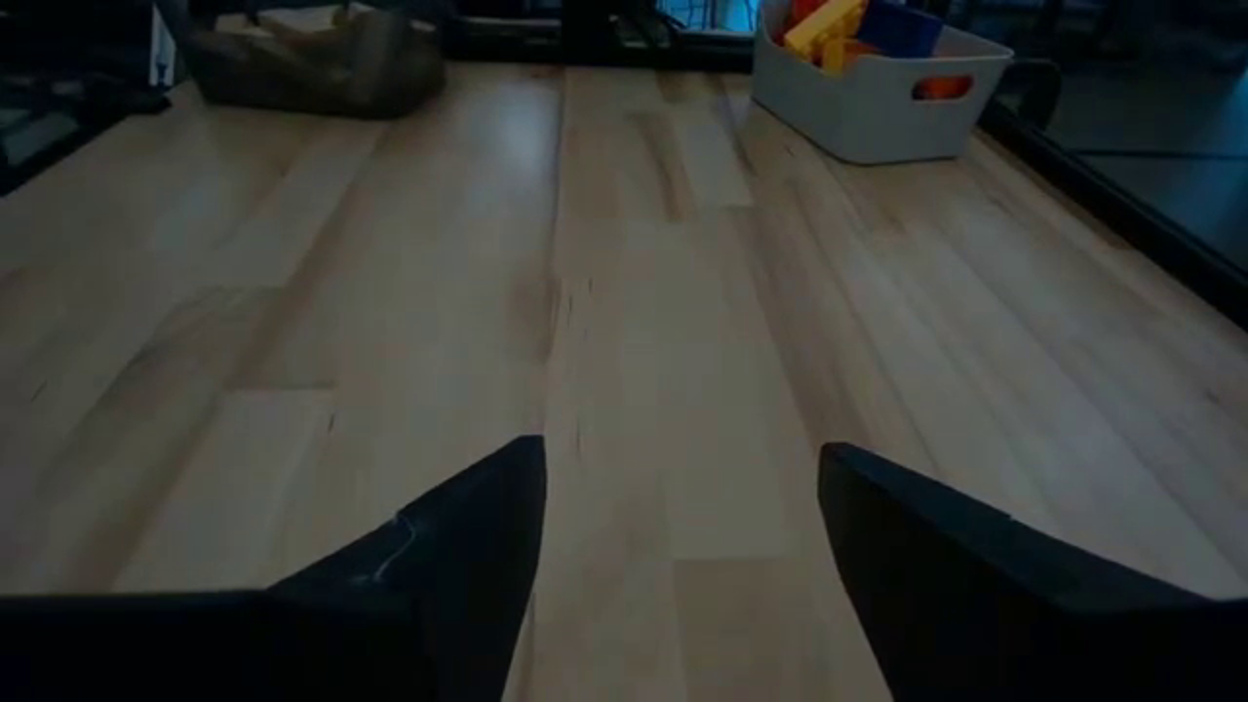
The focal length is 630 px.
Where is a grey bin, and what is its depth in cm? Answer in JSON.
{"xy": [855, 110], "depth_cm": 47.5}
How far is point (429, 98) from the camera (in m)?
0.556
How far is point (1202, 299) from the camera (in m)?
0.376
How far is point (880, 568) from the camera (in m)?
0.086
